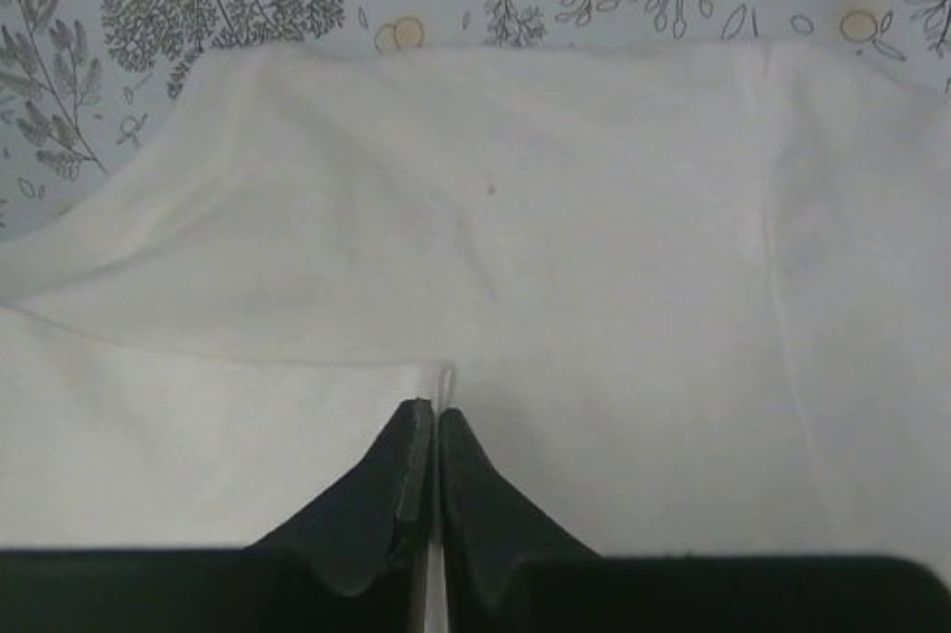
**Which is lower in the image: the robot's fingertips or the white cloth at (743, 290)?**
the robot's fingertips

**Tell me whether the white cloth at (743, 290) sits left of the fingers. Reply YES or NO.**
NO

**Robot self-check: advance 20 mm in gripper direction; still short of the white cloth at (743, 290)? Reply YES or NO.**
YES

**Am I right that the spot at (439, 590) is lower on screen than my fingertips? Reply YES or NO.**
YES

